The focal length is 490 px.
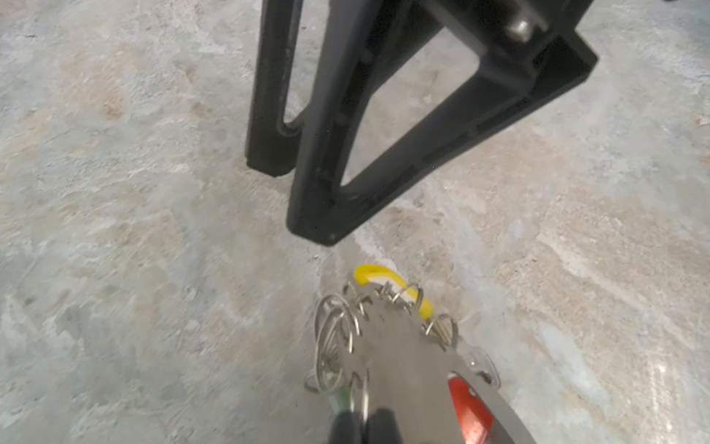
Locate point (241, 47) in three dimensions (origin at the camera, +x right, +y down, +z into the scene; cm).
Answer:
(-8.9, -12.9, 37.2)

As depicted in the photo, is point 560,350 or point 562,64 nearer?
point 562,64

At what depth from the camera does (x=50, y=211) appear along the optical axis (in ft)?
0.960

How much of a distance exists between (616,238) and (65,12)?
469mm

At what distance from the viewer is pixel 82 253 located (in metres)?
0.273

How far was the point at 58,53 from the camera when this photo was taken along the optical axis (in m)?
0.387

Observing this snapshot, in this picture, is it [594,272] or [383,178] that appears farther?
[594,272]

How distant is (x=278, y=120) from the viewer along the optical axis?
14.8 centimetres

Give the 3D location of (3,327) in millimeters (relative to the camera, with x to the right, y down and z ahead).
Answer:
(-173, 47, 252)

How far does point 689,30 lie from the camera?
1.122ft

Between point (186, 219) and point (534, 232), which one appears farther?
point (186, 219)

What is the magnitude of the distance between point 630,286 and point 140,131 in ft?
0.988

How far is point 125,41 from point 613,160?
37.2 cm

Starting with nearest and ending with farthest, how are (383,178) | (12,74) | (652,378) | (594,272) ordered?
(383,178) → (652,378) → (594,272) → (12,74)

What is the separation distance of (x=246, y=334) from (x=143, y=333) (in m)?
0.050

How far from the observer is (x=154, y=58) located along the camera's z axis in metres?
0.373

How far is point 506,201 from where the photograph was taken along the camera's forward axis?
26.9cm

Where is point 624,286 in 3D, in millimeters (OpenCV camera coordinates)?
(128, 27, 236)

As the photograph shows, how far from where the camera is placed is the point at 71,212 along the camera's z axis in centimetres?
29.0

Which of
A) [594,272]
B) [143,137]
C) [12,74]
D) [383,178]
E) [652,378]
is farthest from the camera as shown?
[12,74]

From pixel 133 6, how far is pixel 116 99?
0.123 metres

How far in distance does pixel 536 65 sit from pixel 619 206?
18.2 centimetres

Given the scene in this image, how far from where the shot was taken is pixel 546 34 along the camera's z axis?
105mm
